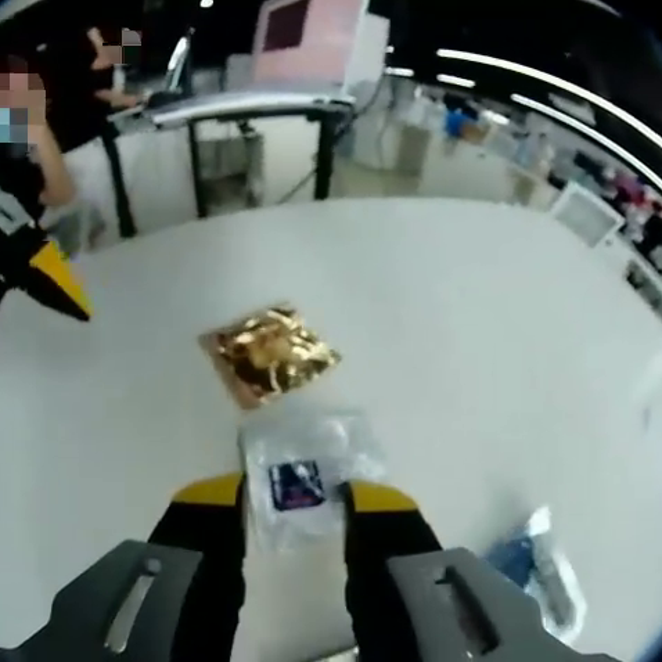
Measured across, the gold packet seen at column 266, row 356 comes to 6.1 centimetres.
